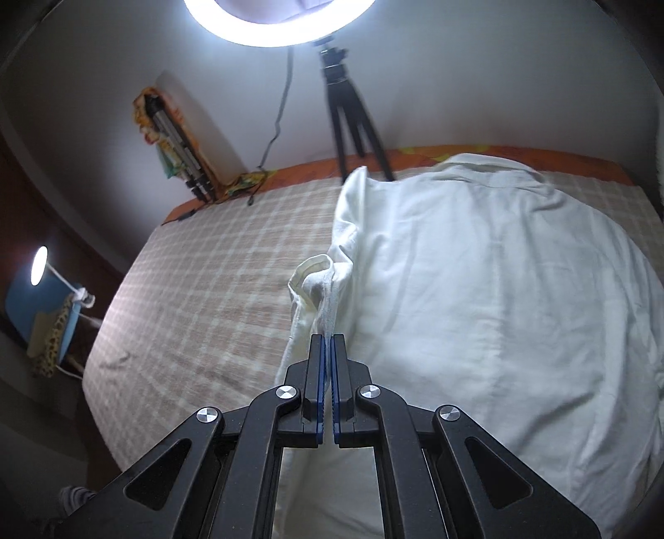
From the viewpoint of this photo, the shirt located at (x=477, y=290) is nineteen centimetres away.
From the lens, pixel (x=369, y=294) is about twenty-four centimetres away.
Behind the black tripod located at (x=353, y=120), at a greater camera distance, sits the cover located at (x=216, y=270), by six centimetres.
Pixel (x=365, y=353) lies at roughly twenty centimetres from the camera.
Between pixel (x=228, y=249) and pixel (x=365, y=395), the more distant from the lens is pixel (x=228, y=249).
